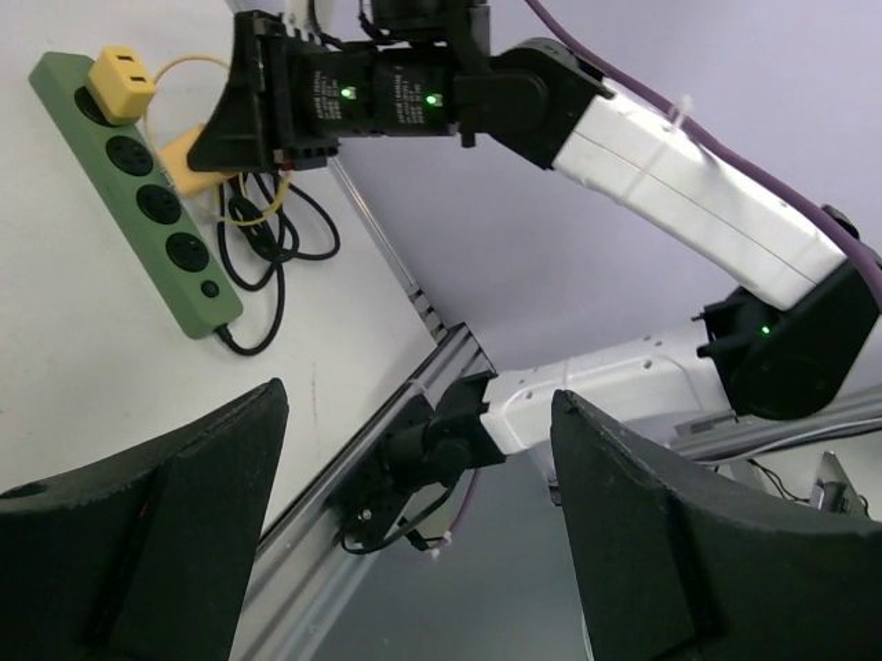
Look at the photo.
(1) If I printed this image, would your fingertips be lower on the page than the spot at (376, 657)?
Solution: No.
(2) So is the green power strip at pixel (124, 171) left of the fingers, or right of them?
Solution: Should be left.
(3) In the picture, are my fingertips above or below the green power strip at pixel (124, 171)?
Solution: In the picture, the fingertips are below the green power strip at pixel (124, 171).
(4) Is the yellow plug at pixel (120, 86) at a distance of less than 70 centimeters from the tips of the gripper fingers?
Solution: yes
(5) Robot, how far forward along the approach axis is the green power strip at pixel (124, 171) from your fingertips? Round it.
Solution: 29 centimeters from the fingertips.
